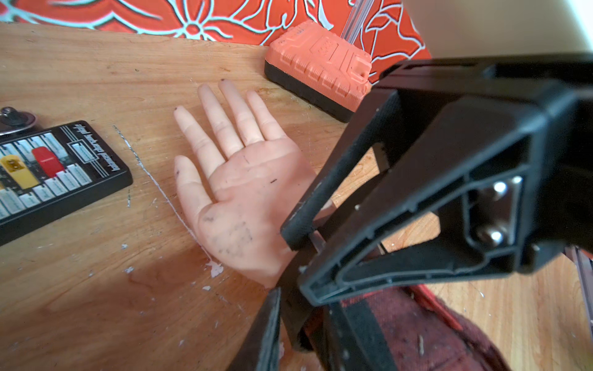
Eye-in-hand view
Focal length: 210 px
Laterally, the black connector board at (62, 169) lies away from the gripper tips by 18 cm to the left.
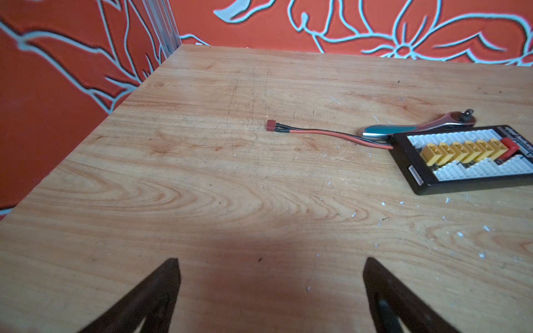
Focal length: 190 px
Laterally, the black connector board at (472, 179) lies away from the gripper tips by 19 cm to the right.
